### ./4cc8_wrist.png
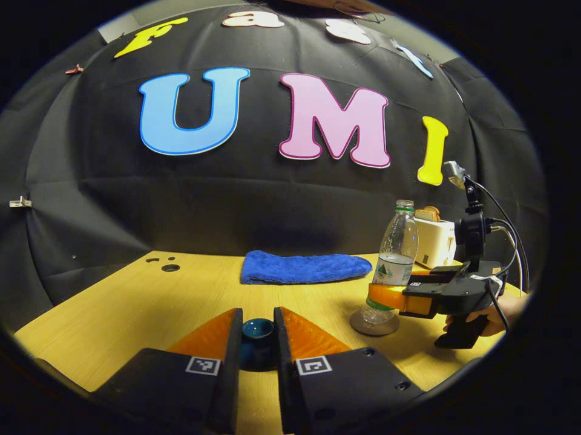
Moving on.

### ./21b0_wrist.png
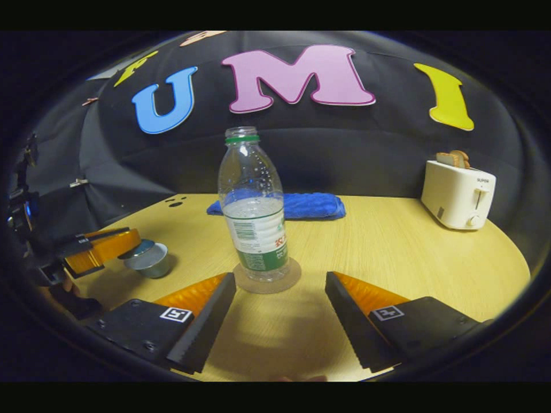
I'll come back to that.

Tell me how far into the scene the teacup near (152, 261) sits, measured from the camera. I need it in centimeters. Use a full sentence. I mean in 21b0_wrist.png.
The estimated depth of the teacup near (152, 261) from the camera is 21.3 centimetres.
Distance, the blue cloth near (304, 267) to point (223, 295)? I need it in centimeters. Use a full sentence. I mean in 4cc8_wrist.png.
Taking depth into account, the blue cloth near (304, 267) and point (223, 295) are 23.0 centimetres apart.
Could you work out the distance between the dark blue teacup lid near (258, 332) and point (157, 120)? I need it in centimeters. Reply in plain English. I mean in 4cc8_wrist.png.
Straight-line distance, the dark blue teacup lid near (258, 332) to point (157, 120): 54.7 centimetres.
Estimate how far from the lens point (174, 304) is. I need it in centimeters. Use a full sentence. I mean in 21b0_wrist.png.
The estimated depth of point (174, 304) from the camera is 8.6 centimetres.
